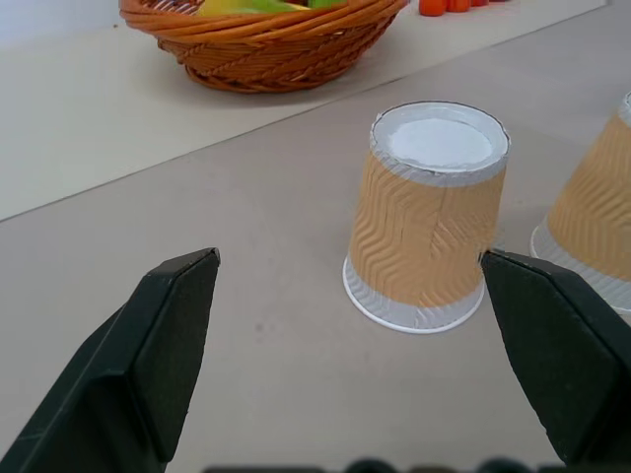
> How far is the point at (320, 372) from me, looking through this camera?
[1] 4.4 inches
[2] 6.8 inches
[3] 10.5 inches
2
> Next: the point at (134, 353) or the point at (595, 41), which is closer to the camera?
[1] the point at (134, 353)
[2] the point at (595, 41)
1
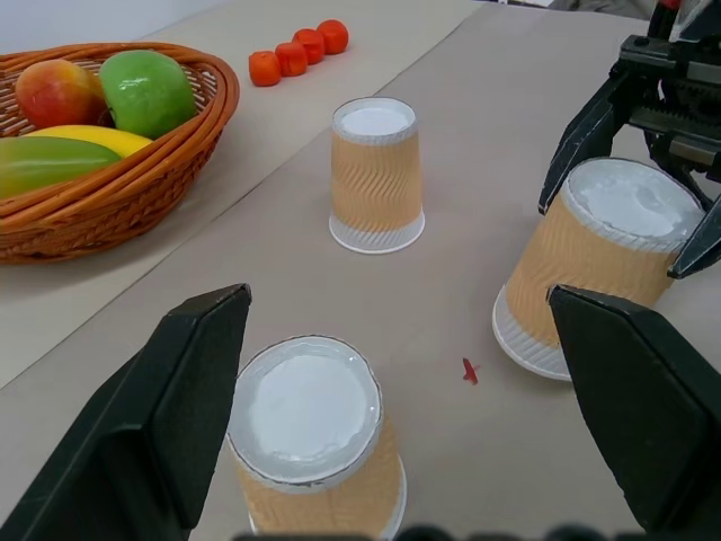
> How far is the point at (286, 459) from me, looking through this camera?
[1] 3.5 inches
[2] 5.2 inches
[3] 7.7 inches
2
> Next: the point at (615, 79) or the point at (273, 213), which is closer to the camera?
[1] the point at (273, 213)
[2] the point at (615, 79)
2
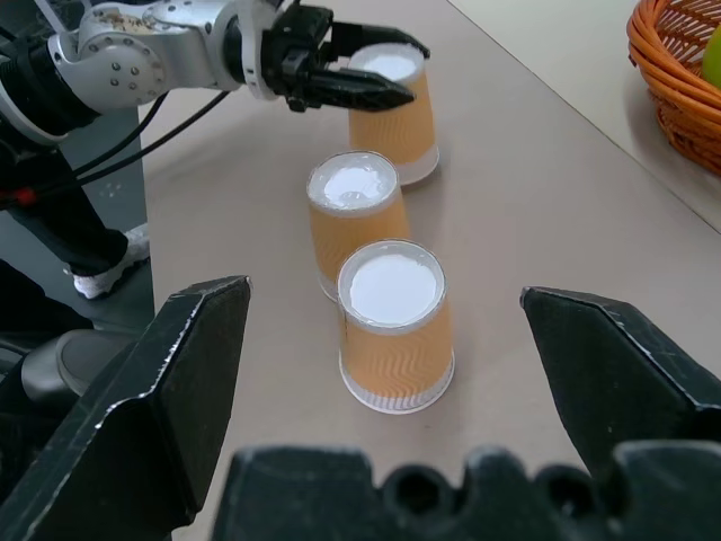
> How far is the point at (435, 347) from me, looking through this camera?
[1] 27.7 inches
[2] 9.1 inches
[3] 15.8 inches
2
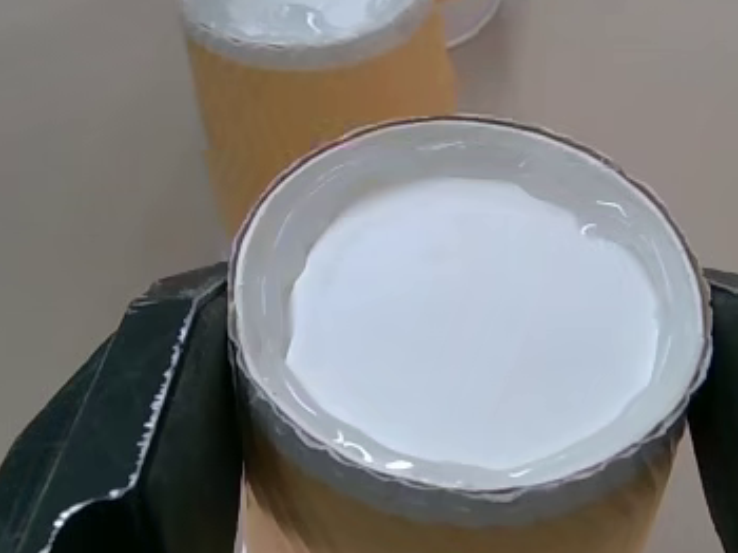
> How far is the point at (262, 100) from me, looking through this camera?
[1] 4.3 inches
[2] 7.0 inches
2
